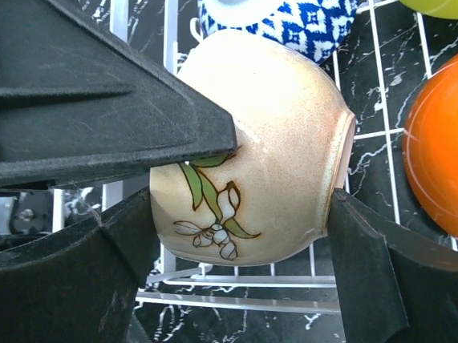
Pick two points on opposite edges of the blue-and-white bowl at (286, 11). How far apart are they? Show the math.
Real size ≈ 10.1 cm
Edge pixels: (199, 11), (355, 11)
Apparent size = 355 − 199 = 156 px
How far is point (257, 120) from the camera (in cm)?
12.4
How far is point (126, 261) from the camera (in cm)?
10.8
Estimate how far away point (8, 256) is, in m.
0.075
